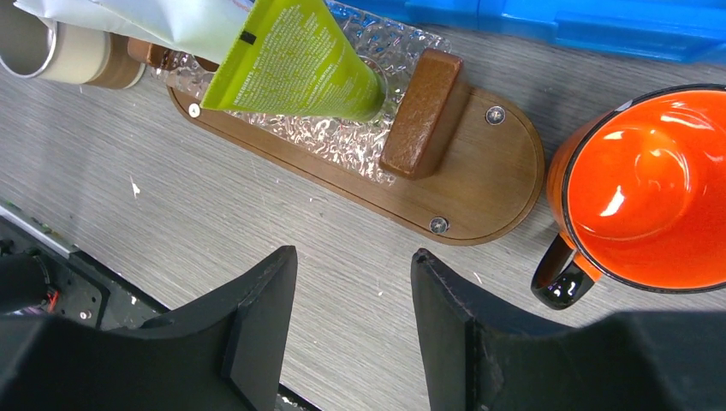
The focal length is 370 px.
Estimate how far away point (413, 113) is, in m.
0.17
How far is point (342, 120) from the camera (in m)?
0.19
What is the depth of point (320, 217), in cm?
30.8
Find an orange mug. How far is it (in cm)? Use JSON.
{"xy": [636, 179], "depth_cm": 22.5}
